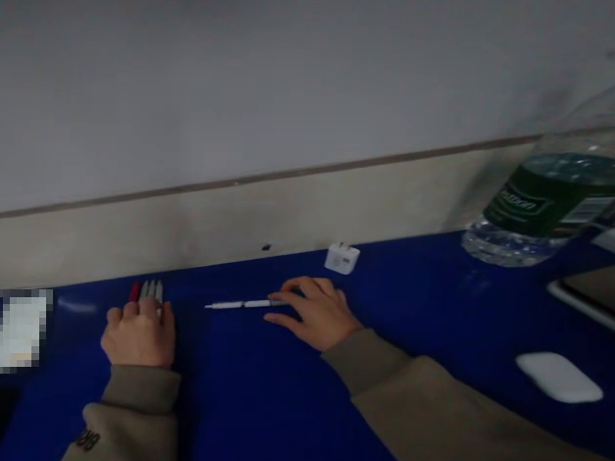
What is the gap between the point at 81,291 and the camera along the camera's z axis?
43.8 cm

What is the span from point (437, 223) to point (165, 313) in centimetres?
47.6

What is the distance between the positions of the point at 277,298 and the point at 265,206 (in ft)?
0.584

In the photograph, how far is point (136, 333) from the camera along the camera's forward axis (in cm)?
30.6

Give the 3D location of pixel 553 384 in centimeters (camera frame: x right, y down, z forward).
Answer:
(22.8, 20.1, 38.4)

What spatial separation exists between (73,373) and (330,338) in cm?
32.6

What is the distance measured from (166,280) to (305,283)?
22.7cm

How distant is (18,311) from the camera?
39.6 cm

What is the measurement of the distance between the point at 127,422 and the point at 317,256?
1.428 ft

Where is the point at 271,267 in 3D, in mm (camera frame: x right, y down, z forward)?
(-60, 84, 551)

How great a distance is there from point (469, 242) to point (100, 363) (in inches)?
22.93

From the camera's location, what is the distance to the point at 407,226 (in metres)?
0.597

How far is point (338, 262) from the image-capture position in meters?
0.512

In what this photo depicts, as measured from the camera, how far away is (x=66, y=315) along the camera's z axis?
15.59 inches

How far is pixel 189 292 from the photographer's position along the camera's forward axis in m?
0.452

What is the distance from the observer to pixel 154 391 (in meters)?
0.283

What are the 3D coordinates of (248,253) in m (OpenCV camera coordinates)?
(-0.098, 0.050, 0.535)

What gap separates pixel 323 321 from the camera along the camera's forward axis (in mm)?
377
